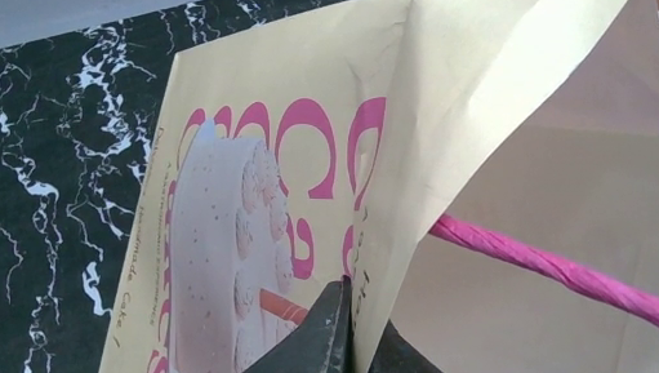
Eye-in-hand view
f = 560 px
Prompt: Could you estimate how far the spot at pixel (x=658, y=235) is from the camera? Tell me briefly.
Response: The spot at pixel (x=658, y=235) sits about 0.187m away.

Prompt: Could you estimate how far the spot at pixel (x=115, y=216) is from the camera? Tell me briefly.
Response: The spot at pixel (x=115, y=216) sits about 0.502m away.

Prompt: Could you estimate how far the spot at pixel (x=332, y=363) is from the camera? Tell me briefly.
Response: The spot at pixel (x=332, y=363) sits about 0.091m away.

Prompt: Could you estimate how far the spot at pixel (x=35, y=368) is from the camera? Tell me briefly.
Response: The spot at pixel (x=35, y=368) sits about 0.415m away.

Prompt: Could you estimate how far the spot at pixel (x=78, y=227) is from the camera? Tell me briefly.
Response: The spot at pixel (x=78, y=227) sits about 0.496m away.

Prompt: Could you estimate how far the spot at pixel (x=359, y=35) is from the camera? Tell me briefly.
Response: The spot at pixel (x=359, y=35) sits about 0.141m away.

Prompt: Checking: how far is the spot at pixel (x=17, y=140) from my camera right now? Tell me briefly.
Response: Its depth is about 0.565m.

